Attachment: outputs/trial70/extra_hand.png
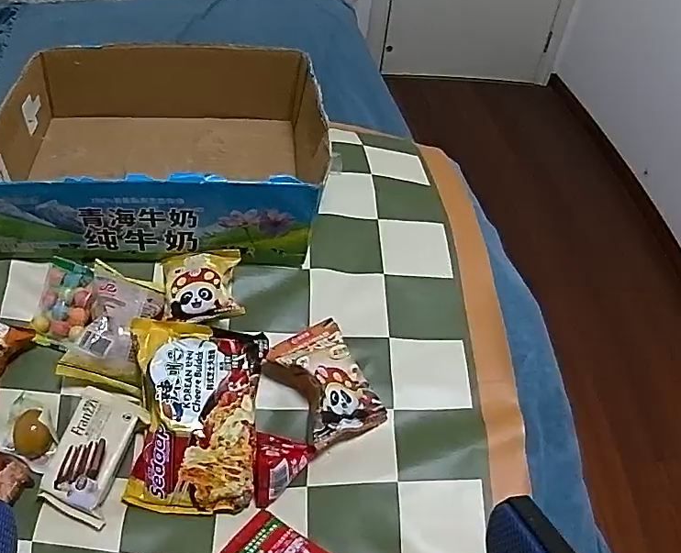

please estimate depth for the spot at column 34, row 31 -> 4.5 ft
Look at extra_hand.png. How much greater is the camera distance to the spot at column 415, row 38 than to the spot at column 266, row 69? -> 4.8 ft
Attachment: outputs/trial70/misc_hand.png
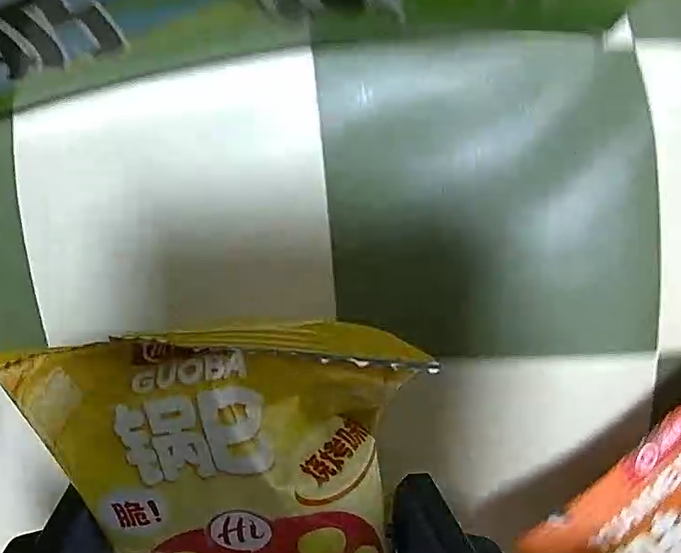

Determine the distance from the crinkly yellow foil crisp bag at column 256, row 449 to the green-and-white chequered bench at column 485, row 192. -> 0.3 ft
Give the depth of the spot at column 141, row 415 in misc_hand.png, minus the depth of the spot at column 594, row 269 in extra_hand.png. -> -5.3 ft
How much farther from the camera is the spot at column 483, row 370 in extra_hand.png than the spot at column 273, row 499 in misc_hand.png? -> 1.4 ft
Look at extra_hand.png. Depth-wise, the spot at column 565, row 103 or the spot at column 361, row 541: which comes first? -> The spot at column 361, row 541
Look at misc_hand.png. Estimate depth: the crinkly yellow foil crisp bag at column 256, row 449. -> 0.3 ft
